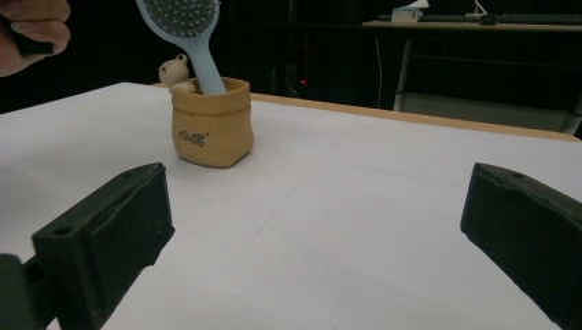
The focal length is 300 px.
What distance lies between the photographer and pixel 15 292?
0.159ft

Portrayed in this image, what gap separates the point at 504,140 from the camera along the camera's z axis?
34.5 centimetres

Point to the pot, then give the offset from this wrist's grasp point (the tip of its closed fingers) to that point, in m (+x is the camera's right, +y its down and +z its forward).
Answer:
(209, 127), offset (-0.085, -0.042, 0.169)

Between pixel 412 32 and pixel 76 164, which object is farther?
pixel 412 32

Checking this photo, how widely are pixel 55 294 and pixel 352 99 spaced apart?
1.730m

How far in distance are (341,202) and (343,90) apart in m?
1.519

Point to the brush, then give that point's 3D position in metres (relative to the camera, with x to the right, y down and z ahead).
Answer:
[185, 26], at (-0.094, -0.125, 0.268)

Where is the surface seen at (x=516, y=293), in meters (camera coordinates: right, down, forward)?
(0.130, 0.074, 0.169)

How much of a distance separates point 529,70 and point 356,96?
80.2cm

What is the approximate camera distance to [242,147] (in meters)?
0.307

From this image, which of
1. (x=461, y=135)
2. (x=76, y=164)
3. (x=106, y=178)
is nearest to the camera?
(x=106, y=178)

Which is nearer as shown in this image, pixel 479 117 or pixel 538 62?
pixel 538 62

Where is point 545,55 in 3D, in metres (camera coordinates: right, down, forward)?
(1.117, -0.477, 1.298)

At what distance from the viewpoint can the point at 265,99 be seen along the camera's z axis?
1.805ft

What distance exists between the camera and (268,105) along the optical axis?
19.29 inches

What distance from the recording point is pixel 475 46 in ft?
4.621

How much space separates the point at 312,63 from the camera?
1.847 m

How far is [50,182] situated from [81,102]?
0.295 meters

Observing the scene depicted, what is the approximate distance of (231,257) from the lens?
0.198 m
